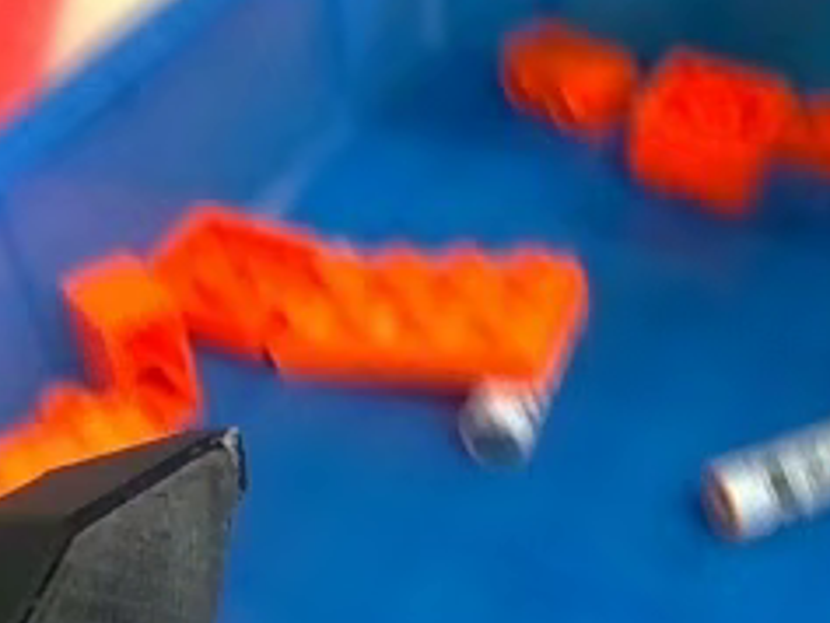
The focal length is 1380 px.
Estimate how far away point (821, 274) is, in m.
0.322
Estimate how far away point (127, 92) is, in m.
0.271
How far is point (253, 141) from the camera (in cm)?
31.8
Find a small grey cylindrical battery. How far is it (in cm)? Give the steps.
Pixel: (499, 421)
Opposite edges: (488, 462), (512, 381)
Apparent span = √((512 - 488)² + (462 - 381)²) = 84 px
True span ≈ 1.7 cm
Distance from the camera = focal length · true span / apparent span = 1380 · 1.7 / 84 = 27.9 cm
